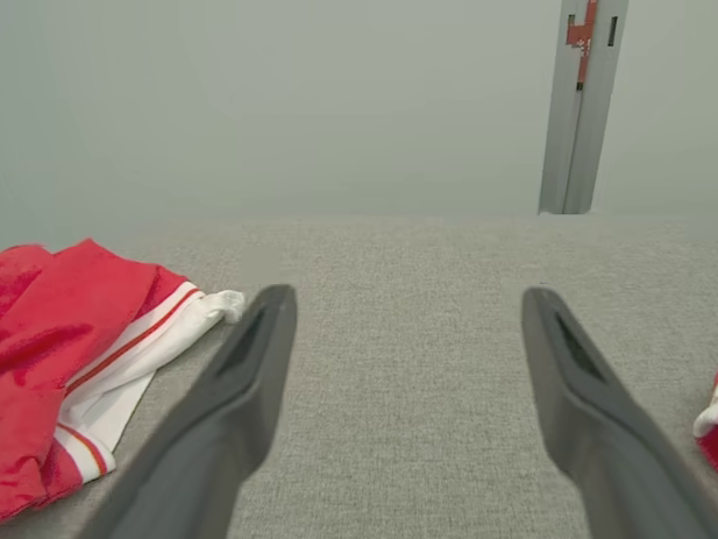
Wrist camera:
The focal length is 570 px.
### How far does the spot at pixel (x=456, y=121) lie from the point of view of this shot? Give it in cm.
74.3 centimeters, roughly.

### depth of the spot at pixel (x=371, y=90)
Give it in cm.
73.2 centimeters.

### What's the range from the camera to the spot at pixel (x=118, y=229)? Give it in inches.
About 33.4 inches.

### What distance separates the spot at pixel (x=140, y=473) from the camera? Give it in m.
Around 0.070 meters.

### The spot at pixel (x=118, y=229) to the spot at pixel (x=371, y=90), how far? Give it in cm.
I'd say 42.5 centimeters.

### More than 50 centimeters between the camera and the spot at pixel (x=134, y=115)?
yep

